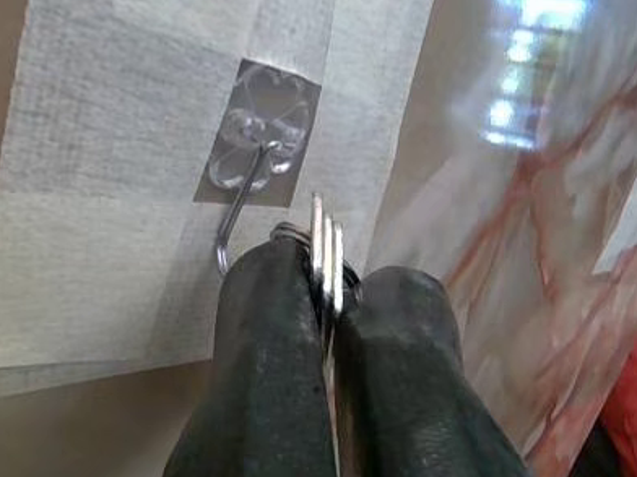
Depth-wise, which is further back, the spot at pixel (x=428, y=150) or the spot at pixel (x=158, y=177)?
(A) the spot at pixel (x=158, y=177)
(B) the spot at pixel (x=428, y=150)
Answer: B
